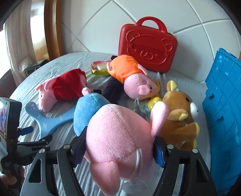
What depth does the camera see the brown bear plush at (179, 114) at? No need to be exact. Write numbers in words. -> fourteen centimetres
Is the red bear-face case at (147, 48) at a shallower depth than point (70, 49)? Reply YES or NO. -> YES
does point (69, 149) exceed 3.3 centimetres in distance from the camera
Reply YES or NO. -> YES
Tell me the distance between the camera and point (162, 147). No need to be exact. Write numbers in words. -> seven centimetres
What's the distance from my viewpoint to point (55, 42)? No need to be exact. Write numbers in words. -> fifty centimetres
What depth does the camera see point (162, 146) at? No need to be exact. Write numbers in words. -> seven centimetres
